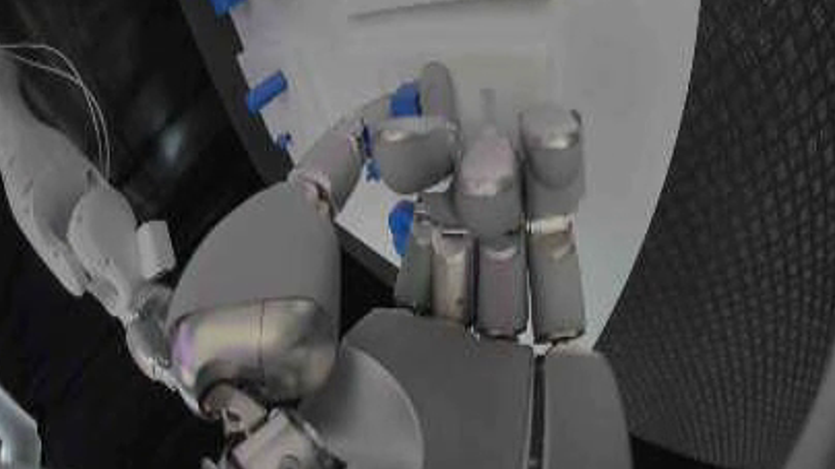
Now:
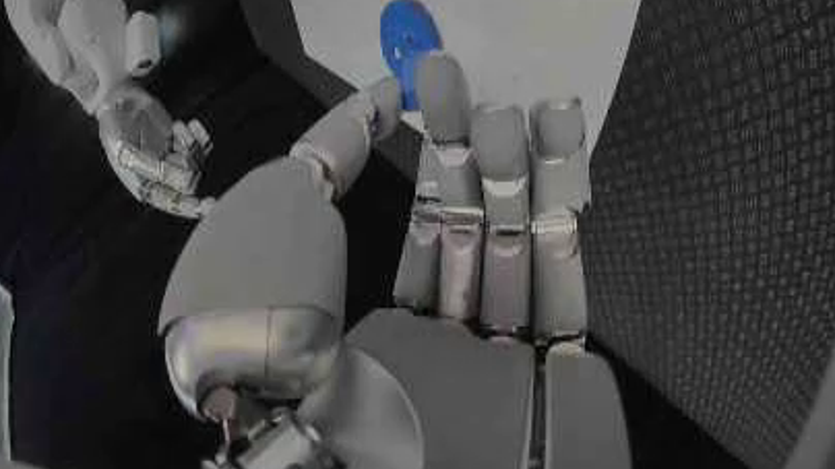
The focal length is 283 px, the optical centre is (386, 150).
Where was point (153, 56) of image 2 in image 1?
[168, 261]
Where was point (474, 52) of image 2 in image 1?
hidden
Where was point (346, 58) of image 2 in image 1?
[358, 228]
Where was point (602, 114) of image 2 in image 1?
[609, 310]
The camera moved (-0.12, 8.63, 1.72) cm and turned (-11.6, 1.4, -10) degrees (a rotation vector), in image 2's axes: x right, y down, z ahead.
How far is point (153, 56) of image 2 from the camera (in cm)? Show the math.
In image 1: (168, 261)
Lens distortion: too large to triangulate
Depth by eye ≈ 23.0 cm
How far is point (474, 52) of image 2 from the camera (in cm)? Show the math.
In image 1: hidden, so can't triangulate
Depth by eye ≈ 17.8 cm
